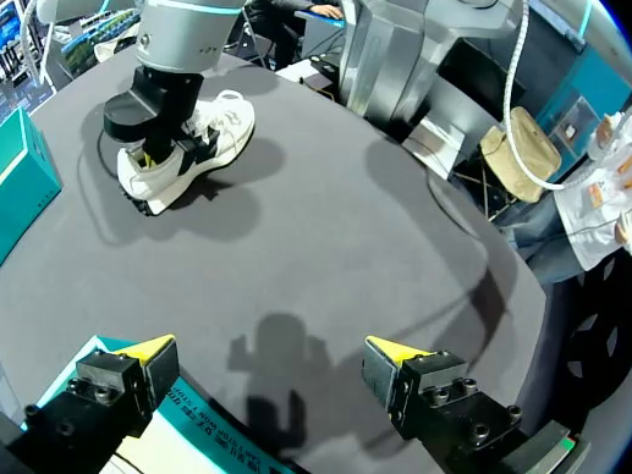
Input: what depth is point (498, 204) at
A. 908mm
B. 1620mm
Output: B. 1620mm
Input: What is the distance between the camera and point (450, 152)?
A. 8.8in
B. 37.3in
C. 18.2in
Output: B. 37.3in
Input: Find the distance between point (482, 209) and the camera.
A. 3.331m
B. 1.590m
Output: B. 1.590m
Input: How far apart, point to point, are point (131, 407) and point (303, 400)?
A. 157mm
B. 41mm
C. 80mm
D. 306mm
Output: D. 306mm
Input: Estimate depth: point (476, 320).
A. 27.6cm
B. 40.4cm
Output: B. 40.4cm
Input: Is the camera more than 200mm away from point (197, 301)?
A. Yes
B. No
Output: A. Yes
